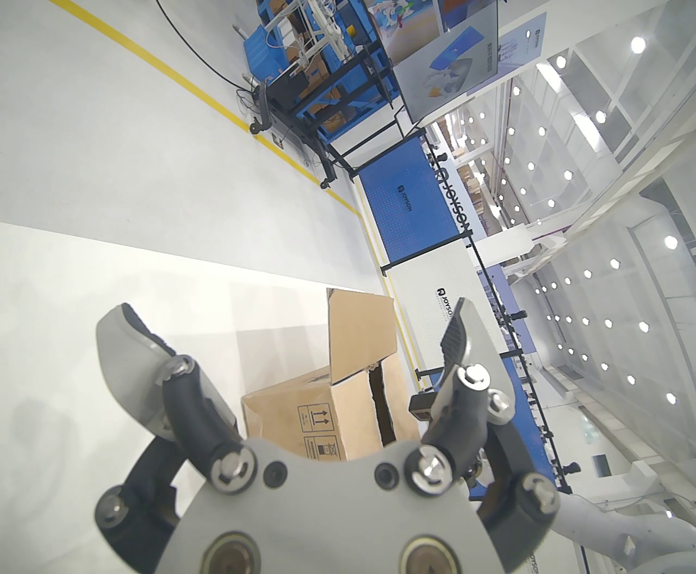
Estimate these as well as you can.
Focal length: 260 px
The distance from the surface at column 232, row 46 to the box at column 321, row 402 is 2.99 m.
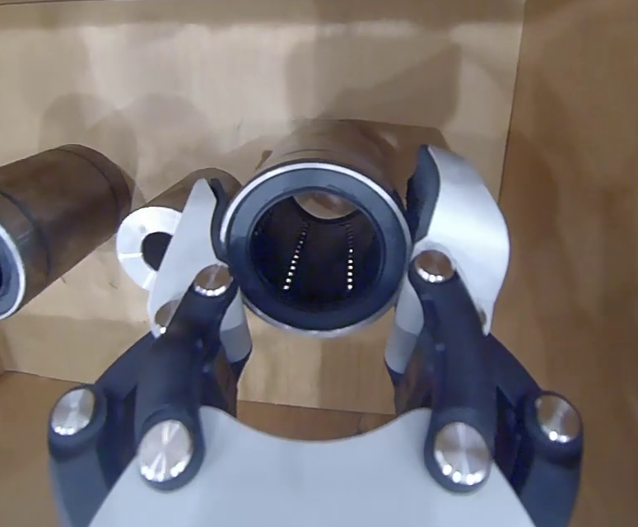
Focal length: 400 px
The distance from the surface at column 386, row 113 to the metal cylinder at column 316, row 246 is 0.07 m.
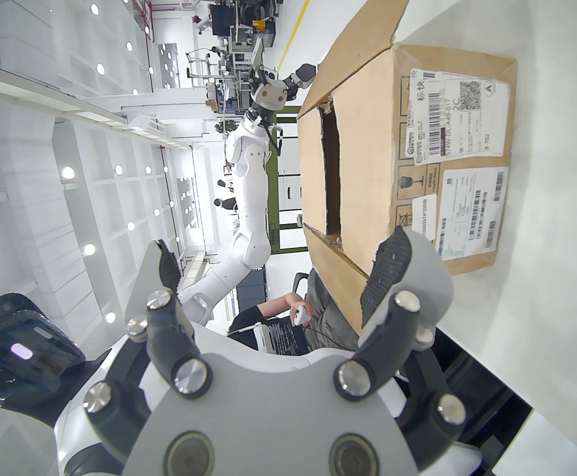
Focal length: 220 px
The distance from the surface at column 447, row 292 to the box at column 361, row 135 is 0.21 m.
